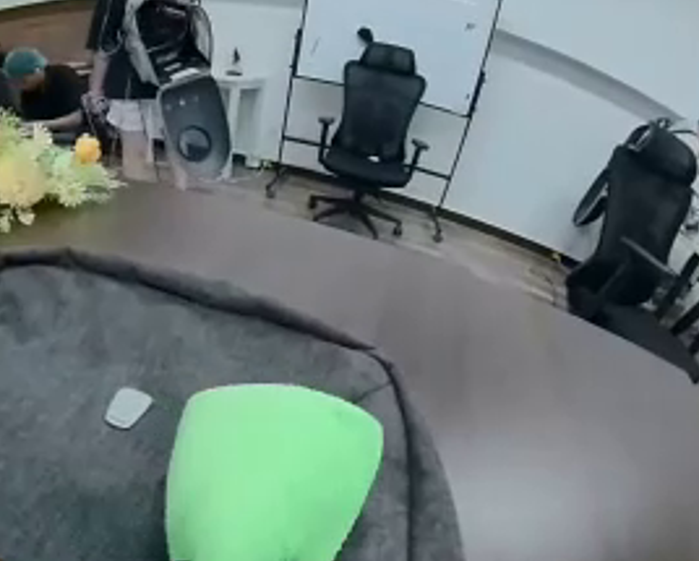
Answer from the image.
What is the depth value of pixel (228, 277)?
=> 32.0 centimetres.
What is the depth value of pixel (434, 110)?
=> 269.5 centimetres.
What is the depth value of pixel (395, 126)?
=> 249.4 centimetres.
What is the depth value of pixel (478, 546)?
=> 17.0 centimetres.
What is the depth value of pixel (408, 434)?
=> 15.4 centimetres.
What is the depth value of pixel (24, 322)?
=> 17.2 centimetres.
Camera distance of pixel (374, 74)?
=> 240.1 centimetres.
